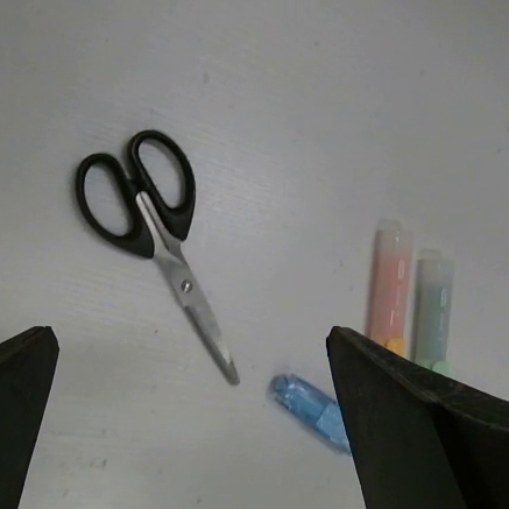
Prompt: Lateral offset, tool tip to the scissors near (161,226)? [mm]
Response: left: 20

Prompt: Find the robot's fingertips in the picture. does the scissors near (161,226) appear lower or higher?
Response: higher

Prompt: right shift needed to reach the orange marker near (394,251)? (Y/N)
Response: Y

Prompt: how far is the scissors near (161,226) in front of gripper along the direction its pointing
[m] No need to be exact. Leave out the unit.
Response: 0.10

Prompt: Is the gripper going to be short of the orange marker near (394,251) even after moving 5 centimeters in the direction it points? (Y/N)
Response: Y

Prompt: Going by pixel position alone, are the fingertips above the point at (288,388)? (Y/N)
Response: Y

